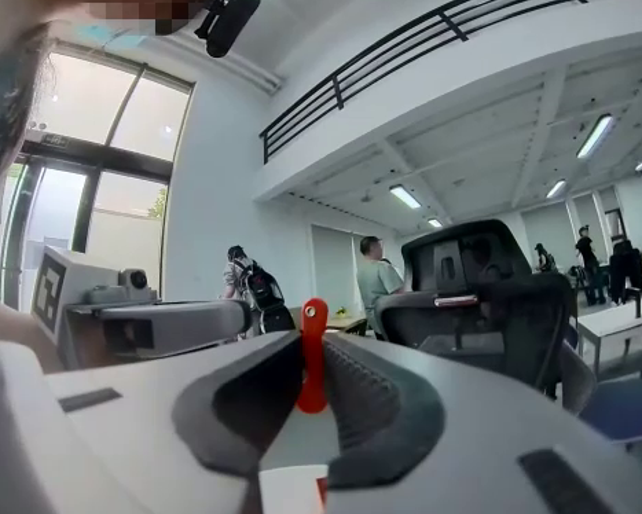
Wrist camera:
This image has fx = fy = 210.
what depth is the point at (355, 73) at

Maybe 1.84 metres.

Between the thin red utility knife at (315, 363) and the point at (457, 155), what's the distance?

I'd say 3.12 metres.

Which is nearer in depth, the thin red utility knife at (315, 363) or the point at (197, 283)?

It's the thin red utility knife at (315, 363).

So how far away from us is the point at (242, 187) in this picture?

About 2.70 metres.

